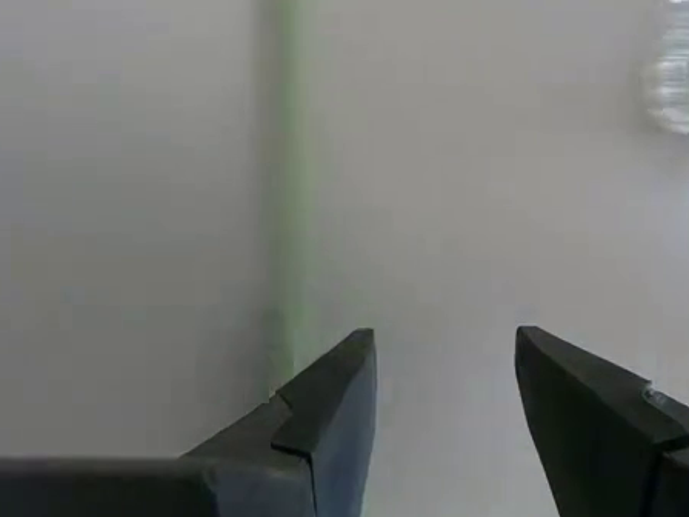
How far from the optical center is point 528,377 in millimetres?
92

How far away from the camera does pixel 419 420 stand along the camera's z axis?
175 mm

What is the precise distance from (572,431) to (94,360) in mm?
104

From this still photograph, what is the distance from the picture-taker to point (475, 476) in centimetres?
19.8

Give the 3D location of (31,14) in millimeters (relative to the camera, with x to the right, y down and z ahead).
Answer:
(-58, -45, 99)

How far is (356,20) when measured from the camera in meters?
0.127

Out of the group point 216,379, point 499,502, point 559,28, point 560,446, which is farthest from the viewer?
point 499,502

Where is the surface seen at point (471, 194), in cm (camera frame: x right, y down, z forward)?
(4.1, -2.1, 15.8)

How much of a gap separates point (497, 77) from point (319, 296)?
3.40 inches

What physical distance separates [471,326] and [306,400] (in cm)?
11.5

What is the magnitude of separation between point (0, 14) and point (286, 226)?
6.9 centimetres

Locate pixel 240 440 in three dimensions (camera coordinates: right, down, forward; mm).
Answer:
(-12, 22, 61)

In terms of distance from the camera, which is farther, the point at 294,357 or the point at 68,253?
the point at 294,357

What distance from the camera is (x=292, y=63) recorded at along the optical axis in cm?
12.3

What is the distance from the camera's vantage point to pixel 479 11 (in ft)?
0.465

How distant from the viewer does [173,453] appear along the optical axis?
0.442 feet

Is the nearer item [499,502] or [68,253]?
[68,253]

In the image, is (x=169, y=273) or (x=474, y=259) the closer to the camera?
(x=169, y=273)

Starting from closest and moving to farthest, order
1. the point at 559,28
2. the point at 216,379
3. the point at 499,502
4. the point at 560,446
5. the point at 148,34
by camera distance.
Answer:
the point at 560,446 → the point at 148,34 → the point at 216,379 → the point at 559,28 → the point at 499,502

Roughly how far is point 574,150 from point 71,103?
15.4 centimetres

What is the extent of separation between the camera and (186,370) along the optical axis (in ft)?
0.430

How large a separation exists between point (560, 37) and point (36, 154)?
151 millimetres

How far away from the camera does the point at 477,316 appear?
0.174 metres
